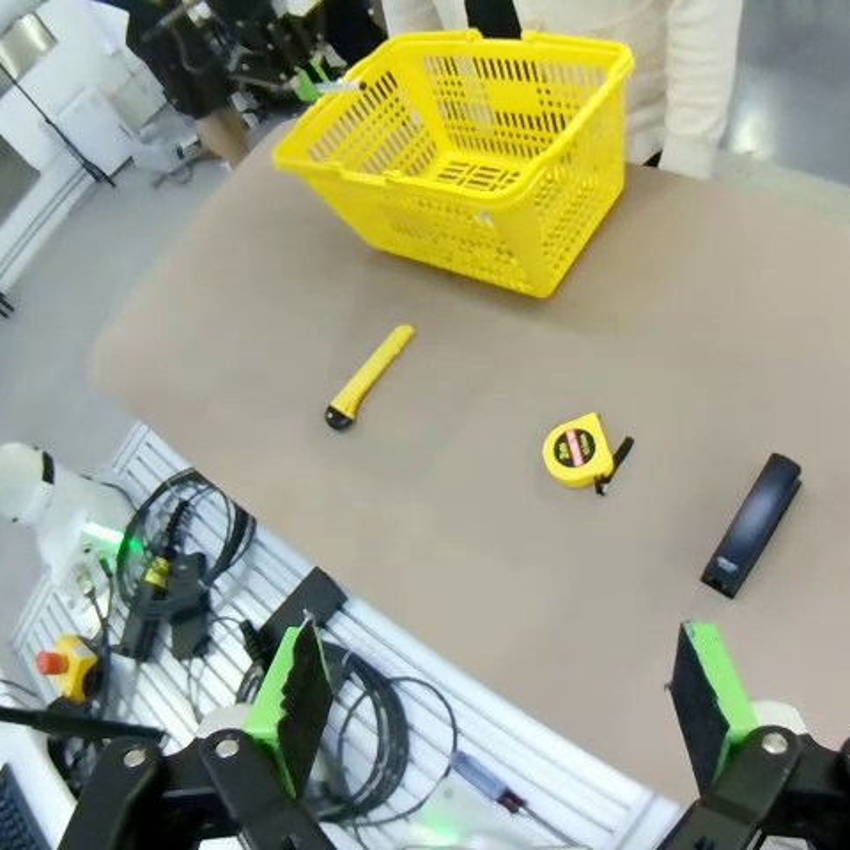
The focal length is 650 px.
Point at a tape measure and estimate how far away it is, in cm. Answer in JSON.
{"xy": [578, 459], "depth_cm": 56.1}
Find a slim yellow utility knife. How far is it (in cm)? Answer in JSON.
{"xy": [342, 411], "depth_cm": 70.7}
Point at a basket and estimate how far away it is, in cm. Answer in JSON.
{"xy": [471, 160], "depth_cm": 80.0}
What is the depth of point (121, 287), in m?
2.570
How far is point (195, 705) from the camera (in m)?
0.686
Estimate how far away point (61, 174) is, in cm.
308.3
